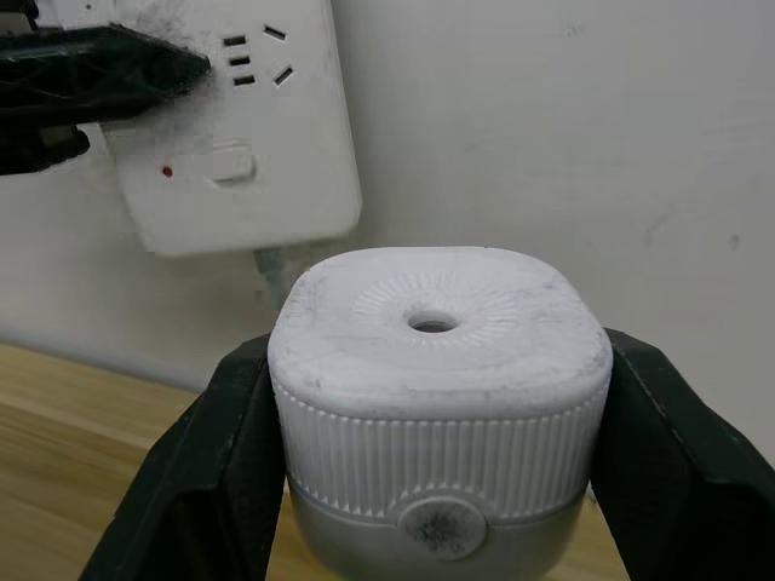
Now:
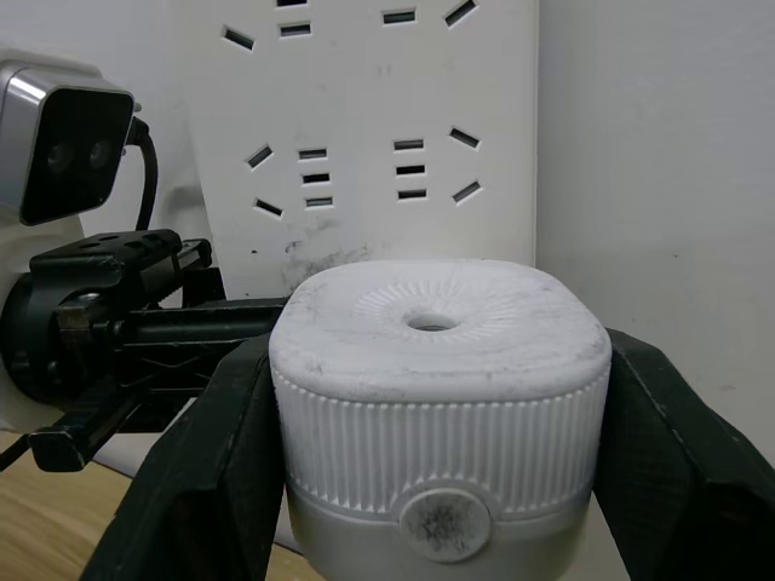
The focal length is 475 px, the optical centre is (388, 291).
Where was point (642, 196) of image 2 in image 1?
out of view
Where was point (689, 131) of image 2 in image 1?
out of view
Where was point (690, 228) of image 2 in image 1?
[432, 15]
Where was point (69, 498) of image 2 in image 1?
out of view
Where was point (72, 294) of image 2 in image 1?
out of view
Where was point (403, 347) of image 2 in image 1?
moved
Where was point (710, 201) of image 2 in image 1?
out of view
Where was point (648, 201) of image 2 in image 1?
out of view
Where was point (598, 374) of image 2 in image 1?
on the gripper
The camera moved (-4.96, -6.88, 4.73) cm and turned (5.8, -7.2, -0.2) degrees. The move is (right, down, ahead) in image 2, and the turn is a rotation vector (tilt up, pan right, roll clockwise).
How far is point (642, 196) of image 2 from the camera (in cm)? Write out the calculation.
In image 1: out of view, so can't triangulate
Depth ~ 14.0 cm
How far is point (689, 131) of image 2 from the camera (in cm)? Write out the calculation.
In image 1: out of view, so can't triangulate
Depth ~ 12.8 cm
